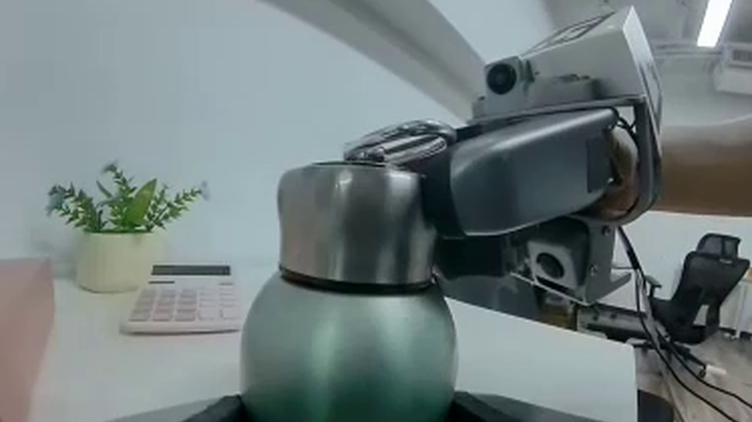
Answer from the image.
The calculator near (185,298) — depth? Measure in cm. roughly 30.3 centimeters
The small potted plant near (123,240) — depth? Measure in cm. roughly 35.0 centimeters
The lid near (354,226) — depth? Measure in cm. roughly 5.5 centimeters
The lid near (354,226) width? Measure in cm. roughly 3.0 centimeters
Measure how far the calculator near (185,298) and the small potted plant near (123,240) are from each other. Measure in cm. roughly 14.5 centimeters
